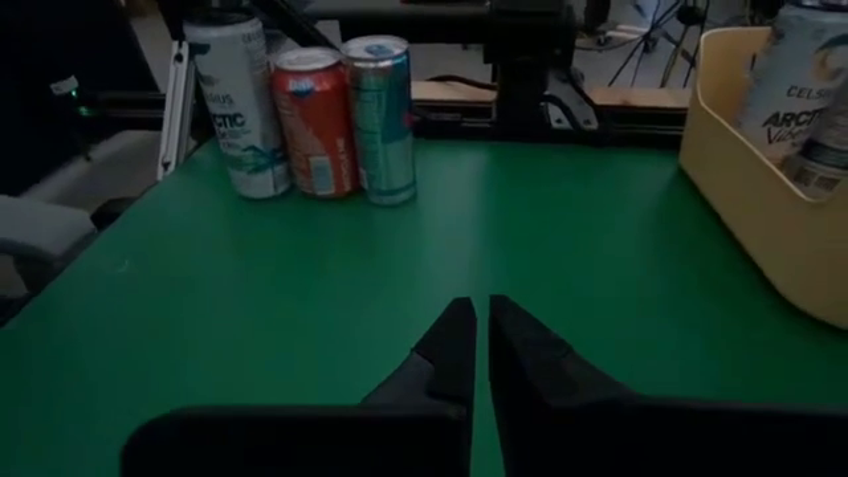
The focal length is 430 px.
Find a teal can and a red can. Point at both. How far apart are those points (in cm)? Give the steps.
Teal can: at (382, 119), depth ≈ 34.1 cm
Red can: at (316, 122), depth ≈ 35.4 cm
Difference across the image ≈ 5.6 cm
Depth difference = 35.4 - 34.1 = 1.3 cm
Straight-line distance = √(difference across the image² + depth difference²) = √(5.6² + 1.3²) = 5.7 cm
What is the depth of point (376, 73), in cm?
31.9
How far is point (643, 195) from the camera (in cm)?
40.0
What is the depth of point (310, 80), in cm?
33.5
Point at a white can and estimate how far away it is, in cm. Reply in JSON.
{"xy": [237, 107], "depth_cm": 34.3}
